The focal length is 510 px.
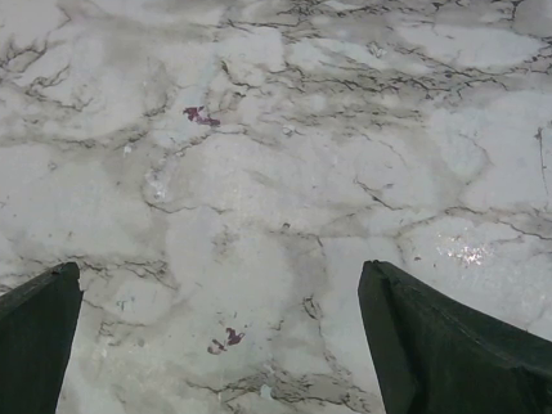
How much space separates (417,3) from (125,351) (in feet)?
0.868

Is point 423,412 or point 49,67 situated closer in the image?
point 423,412

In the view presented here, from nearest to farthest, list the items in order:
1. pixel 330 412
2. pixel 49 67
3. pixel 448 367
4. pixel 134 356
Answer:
pixel 448 367 → pixel 330 412 → pixel 134 356 → pixel 49 67

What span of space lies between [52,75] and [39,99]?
0.019m

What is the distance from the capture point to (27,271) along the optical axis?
30.5 cm

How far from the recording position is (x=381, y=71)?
0.295m

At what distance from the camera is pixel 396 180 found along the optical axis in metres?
0.281

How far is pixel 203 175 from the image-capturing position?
29.9cm

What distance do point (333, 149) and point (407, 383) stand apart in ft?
0.615

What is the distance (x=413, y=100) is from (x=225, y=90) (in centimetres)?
11.0

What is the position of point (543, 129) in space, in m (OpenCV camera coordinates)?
(0.141, -0.041, 0.274)

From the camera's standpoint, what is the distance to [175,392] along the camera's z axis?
0.275 meters

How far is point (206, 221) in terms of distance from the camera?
0.960 feet

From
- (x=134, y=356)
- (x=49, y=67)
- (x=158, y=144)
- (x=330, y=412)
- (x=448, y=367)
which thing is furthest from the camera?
(x=49, y=67)

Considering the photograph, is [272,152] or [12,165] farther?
[12,165]

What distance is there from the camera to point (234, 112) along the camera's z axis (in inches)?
11.97

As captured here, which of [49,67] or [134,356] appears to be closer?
[134,356]

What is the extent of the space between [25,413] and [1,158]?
263 mm

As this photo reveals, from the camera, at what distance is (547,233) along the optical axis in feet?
0.863

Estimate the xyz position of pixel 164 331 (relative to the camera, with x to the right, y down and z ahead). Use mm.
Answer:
(-64, 71, 283)

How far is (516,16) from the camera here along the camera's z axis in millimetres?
289

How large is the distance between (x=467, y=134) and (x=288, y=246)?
0.114 metres

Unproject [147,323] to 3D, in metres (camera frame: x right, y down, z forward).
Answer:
(-0.074, 0.067, 0.286)
